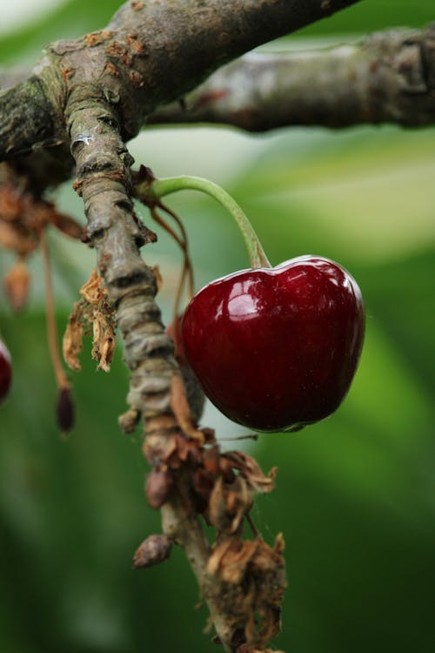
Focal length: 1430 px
What width must the gripper clear to close on the ripe dark red cherry at (x=276, y=341)?

2 cm

Identify the one closer to the camera: the green stem at (x=222, y=198) or the cherry stem at (x=51, y=317).
(A) the green stem (B) the cherry stem

(A)

At what distance from the camera does the ripe dark red cherry at (x=276, y=341) appear?
(A) 36 cm (B) 18 cm

(B)

